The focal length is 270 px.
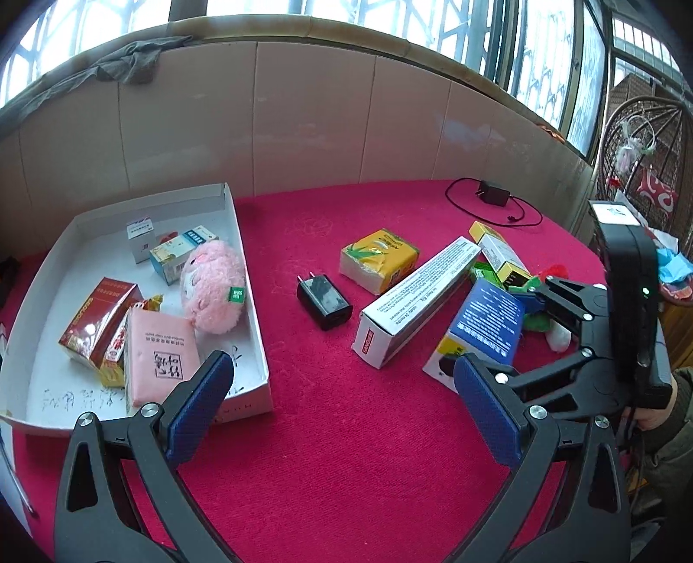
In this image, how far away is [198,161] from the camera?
31.5cm

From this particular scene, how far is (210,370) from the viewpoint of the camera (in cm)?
9.3

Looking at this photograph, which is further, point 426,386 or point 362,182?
point 362,182

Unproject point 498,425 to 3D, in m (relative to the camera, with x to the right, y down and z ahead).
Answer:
(0.051, 0.047, 0.068)

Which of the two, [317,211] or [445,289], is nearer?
[445,289]

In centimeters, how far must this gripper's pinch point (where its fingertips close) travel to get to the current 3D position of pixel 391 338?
4.7

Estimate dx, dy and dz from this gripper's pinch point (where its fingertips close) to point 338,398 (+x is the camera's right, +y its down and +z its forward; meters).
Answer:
(-0.003, 0.044, 0.041)

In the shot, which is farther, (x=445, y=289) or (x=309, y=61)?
(x=309, y=61)

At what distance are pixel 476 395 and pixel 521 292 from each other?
0.148 meters

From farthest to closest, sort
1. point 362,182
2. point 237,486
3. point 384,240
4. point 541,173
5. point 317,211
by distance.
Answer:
point 541,173
point 362,182
point 317,211
point 384,240
point 237,486

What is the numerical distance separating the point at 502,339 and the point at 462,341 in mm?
32

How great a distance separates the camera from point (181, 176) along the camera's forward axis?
0.315m

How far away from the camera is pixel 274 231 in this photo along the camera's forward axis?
1.046 ft

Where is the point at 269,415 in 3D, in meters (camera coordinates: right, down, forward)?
(-0.048, 0.086, 0.154)

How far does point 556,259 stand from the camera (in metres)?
0.371

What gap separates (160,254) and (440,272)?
0.856ft

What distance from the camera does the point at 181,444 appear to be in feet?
0.201

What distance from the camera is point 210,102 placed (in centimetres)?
26.9

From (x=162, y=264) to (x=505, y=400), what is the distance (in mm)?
264

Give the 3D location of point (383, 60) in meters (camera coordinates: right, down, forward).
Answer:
(0.069, -0.381, 0.334)

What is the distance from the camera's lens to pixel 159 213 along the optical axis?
0.299m

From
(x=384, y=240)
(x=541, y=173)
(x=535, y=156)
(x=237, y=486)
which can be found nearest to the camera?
(x=237, y=486)

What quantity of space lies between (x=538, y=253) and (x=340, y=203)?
0.355 meters

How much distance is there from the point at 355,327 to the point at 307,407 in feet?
0.268

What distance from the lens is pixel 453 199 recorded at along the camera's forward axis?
0.486 m

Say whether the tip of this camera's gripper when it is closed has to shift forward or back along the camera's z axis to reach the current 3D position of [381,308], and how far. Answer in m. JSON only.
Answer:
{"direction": "forward", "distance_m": 0.050}

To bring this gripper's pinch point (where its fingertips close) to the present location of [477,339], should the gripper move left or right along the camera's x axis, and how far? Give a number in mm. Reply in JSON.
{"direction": "right", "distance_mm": 87}
